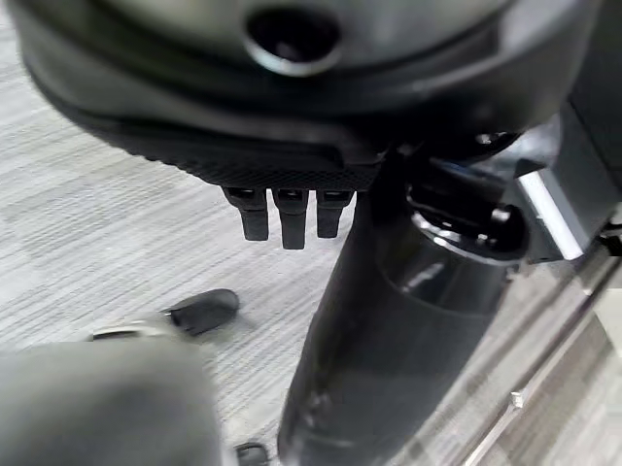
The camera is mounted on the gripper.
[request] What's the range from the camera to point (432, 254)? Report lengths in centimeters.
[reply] Approximately 6.6 centimeters.
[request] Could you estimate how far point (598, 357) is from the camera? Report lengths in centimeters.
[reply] 88.4 centimeters, roughly.
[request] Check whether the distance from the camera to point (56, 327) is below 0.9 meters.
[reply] yes
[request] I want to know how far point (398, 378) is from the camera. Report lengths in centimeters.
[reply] About 8.3 centimeters from the camera.
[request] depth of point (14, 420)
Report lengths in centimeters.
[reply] Depth: 13.3 centimeters.
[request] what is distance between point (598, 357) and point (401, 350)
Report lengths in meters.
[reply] Close to 1.185 meters.
